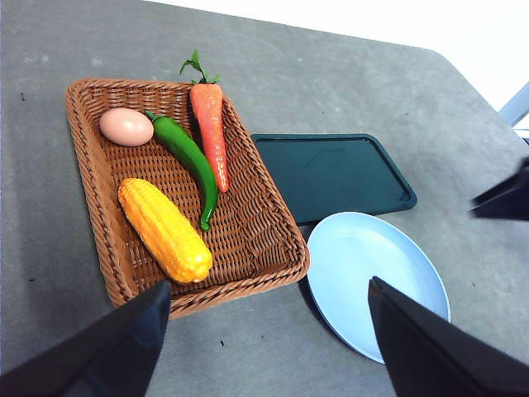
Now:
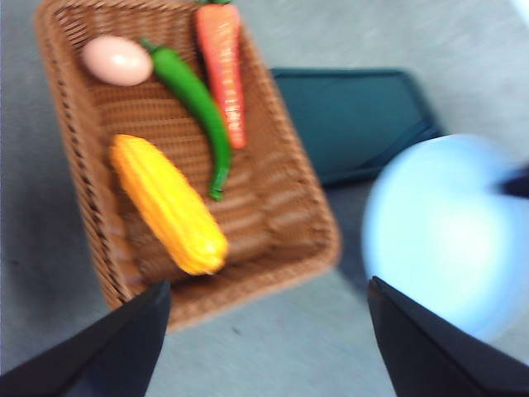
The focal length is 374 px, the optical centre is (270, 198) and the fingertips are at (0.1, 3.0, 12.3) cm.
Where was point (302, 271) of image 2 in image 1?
[278, 278]
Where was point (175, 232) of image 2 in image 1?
[169, 246]
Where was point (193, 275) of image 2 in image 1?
[184, 284]
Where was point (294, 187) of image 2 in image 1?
[270, 217]
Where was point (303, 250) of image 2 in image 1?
[279, 266]
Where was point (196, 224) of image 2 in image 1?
[188, 240]
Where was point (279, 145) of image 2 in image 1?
[257, 185]
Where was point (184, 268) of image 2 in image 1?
[177, 278]
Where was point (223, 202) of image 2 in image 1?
[211, 233]
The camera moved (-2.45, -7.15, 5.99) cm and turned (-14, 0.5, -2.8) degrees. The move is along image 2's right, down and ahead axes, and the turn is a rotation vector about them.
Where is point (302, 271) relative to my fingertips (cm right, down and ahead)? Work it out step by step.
Match in image 1: (278, 278)
Lens distortion: small
Corrected for the turn = (278, 278) rotated by (14, -0.5, 2.8) degrees = (273, 186)
Parallax in y = 186 − 271 = -85 px
Pixels from centre = 186 − 198 = -12 px
Depth = (focal length × move down − pixels from centre × move ahead) ÷ parallax = (374 × (-7.15) − (-12) × 5.99) ÷ (-85) = (-2674.1 − (-71.88)) ÷ (-85) = -2602.22 ÷ (-85) = 30.6 cm
Right of the camera = (x − centre x) × depth ÷ focal length = (302 − 270) × 30.6 ÷ 374 = 2.6 cm
Down from the camera = (y − centre y) × depth ÷ focal length = (271 − 198) × 30.6 ÷ 374 = 6.0 cm
Offset = (right, down, depth) − fingertips = (2.6, 6.0, 30.6) − (0.1, 3.0, 12.3) = (2.5, 3.0, 18.3) cm
Between the fingers? no
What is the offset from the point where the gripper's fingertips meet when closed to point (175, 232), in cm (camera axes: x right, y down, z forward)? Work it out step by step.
Match in image 1: (169, 246)
Lens distortion: small
Corrected for the turn = (169, 246) rotated by (14, -0.5, 2.8) degrees = (165, 149)
Parallax in y = 149 − 232 = -83 px
Pixels from centre = 149 − 198 = -49 px
Depth = (focal length × move down − pixels from centre × move ahead) ÷ parallax = (374 × (-7.15) − (-49) × 5.99) ÷ (-83) = (-2674.1 − (-293.51)) ÷ (-83) = -2380.59 ÷ (-83) = 28.7 cm
Right of the camera = (x − centre x) × depth ÷ focal length = (175 − 270) × 28.7 ÷ 374 = -7.3 cm
Down from the camera = (y − centre y) × depth ÷ focal length = (232 − 198) × 28.7 ÷ 374 = 2.6 cm
Offset = (right, down, depth) − fingertips = (-7.3, 2.6, 28.7) − (0.1, 3.0, 12.3) = (-7.4, -0.4, 16.4) cm
Between the fingers? no
